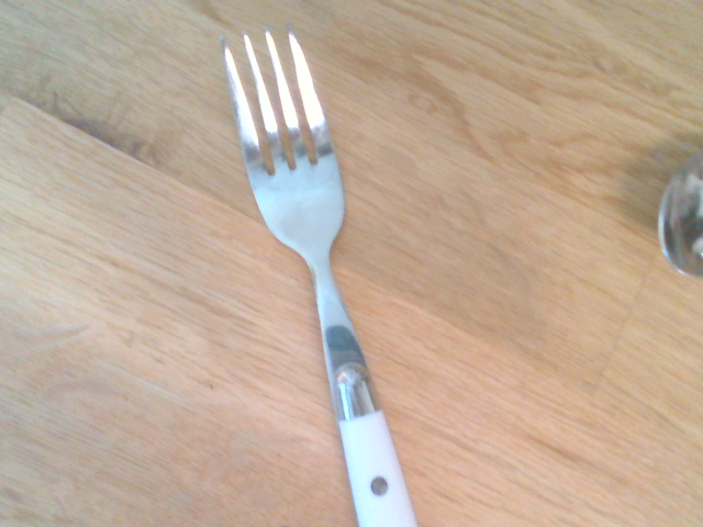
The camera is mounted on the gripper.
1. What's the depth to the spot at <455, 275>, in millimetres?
199 millimetres
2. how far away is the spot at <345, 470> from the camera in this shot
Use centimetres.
19.1 centimetres
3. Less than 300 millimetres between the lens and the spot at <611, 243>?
Yep
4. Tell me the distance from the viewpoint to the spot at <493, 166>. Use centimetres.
20.4 centimetres
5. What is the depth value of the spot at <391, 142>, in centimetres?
20.3 centimetres
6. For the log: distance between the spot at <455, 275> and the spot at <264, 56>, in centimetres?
8.8 centimetres
